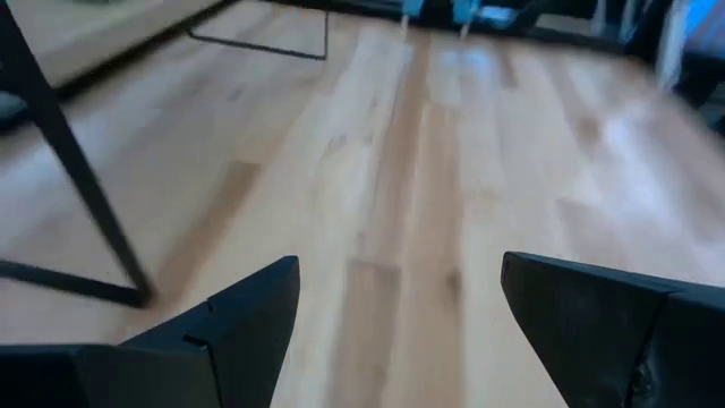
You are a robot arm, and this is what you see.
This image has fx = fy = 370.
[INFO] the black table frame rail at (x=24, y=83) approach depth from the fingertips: 3.7 cm
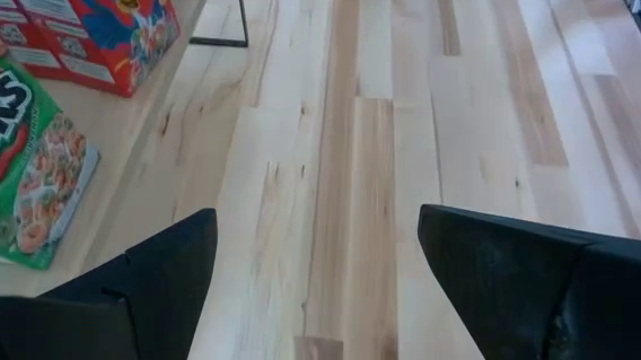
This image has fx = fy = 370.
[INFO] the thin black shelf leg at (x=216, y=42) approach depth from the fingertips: 42.2 cm
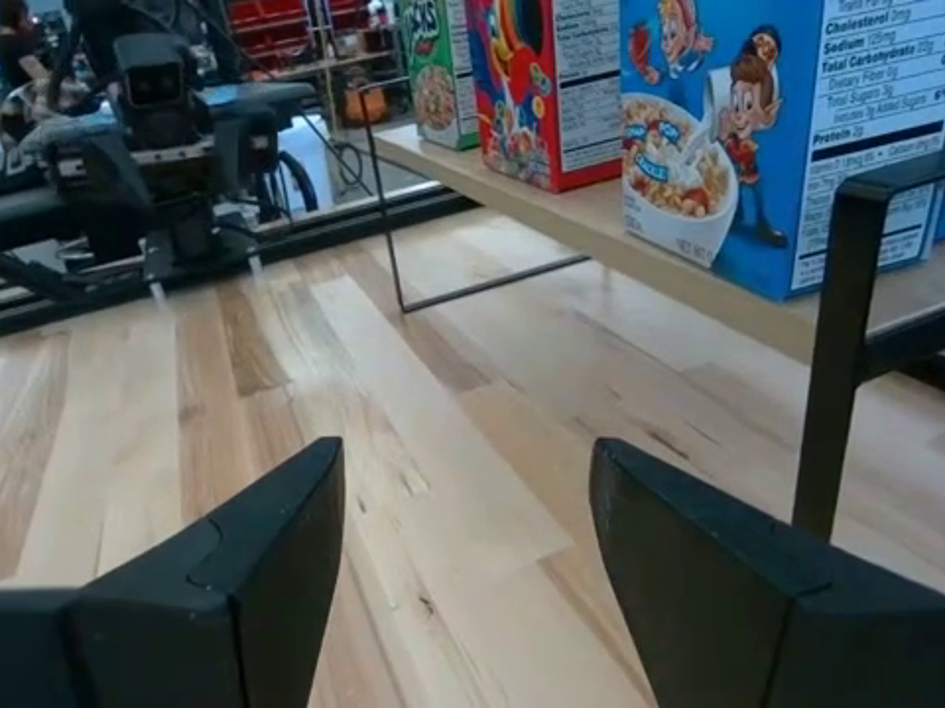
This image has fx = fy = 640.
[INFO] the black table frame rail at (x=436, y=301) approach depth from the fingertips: 41.3 cm
